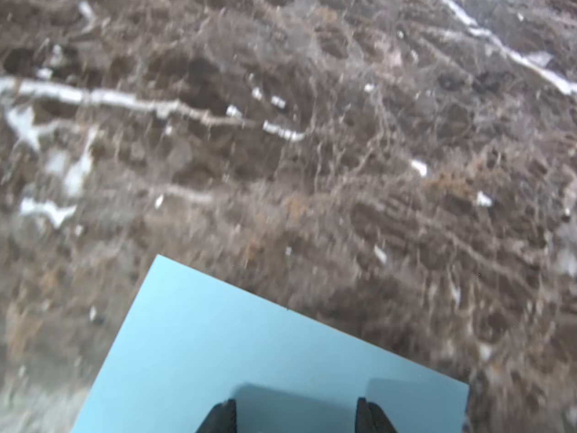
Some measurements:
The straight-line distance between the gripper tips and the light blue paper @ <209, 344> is 0.03 m.
